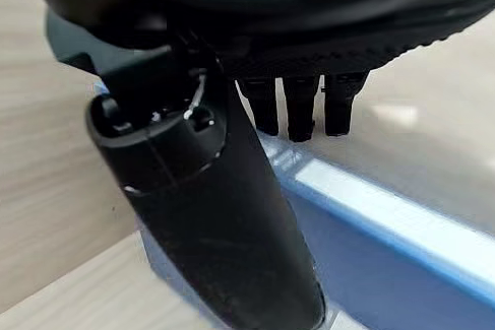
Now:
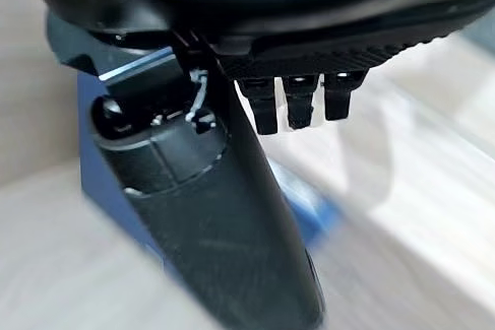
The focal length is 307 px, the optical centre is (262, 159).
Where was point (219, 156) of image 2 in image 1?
moved
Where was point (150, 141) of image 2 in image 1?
moved
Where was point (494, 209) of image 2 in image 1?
out of view
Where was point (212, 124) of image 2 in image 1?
moved
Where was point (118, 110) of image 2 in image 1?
on the gripper
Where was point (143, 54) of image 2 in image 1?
moved
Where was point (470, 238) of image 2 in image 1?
out of view
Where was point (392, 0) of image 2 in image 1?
on the gripper
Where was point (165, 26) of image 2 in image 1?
on the gripper
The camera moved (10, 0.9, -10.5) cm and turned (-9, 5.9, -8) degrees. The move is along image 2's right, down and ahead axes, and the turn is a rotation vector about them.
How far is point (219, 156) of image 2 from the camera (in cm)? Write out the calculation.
Same point in image 1: it moved, so can't triangulate
Depth: about 6.4 cm
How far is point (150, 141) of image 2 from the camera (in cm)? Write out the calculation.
Same point in image 1: it moved, so can't triangulate
Depth: about 6.0 cm
